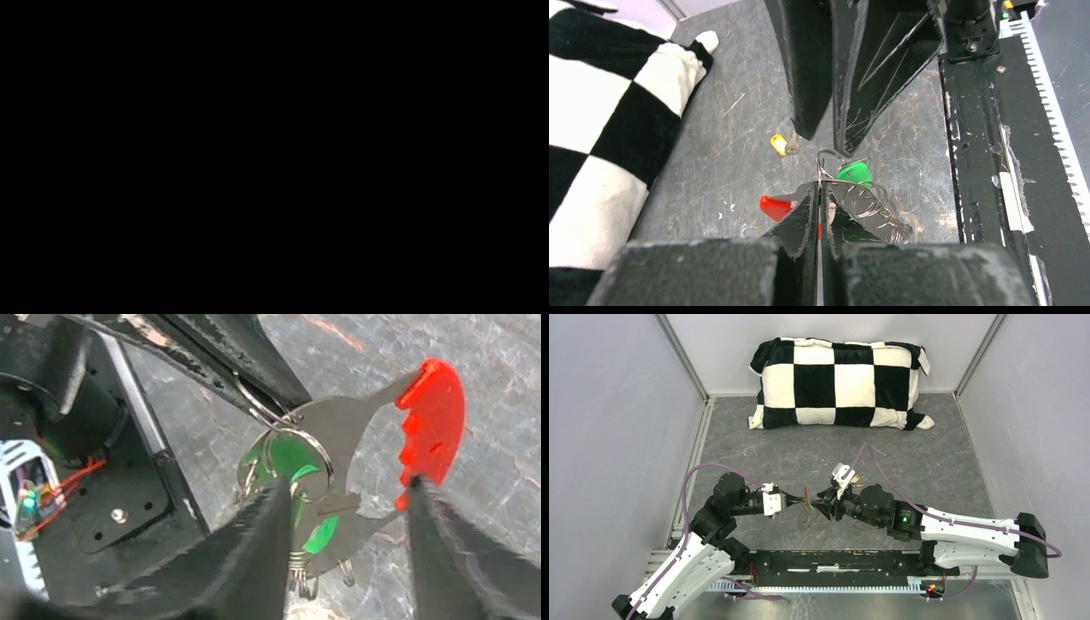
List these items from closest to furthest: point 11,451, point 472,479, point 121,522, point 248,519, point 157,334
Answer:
1. point 248,519
2. point 157,334
3. point 472,479
4. point 121,522
5. point 11,451

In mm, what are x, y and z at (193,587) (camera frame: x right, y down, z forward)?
(-10, 16, 81)

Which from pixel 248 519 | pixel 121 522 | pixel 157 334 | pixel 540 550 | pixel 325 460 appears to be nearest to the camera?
pixel 248 519

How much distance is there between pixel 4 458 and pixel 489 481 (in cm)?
37.8

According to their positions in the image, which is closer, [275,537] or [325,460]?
[275,537]

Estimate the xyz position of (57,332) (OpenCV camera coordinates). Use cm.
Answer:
(-12.7, -8.3, 36.4)

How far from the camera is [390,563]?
0.366m

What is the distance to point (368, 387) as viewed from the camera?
42.1 centimetres

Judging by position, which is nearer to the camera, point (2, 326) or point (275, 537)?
point (275, 537)

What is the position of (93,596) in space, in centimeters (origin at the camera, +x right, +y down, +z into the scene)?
(-11.7, 8.7, 41.6)

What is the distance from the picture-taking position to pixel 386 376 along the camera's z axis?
0.420 m

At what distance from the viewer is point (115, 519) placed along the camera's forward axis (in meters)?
0.426

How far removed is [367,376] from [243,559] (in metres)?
0.352

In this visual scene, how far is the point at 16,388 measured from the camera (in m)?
0.351

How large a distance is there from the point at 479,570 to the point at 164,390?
0.418m

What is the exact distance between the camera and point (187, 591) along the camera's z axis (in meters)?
0.079

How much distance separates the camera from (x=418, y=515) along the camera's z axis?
118mm

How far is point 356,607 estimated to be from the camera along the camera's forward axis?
0.362 m

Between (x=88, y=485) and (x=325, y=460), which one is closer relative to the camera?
(x=325, y=460)

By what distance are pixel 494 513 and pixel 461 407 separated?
19.0cm

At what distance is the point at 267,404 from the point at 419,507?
58mm

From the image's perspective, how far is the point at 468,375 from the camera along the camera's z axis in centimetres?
40.0

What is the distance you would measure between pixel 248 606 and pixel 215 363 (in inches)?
3.10
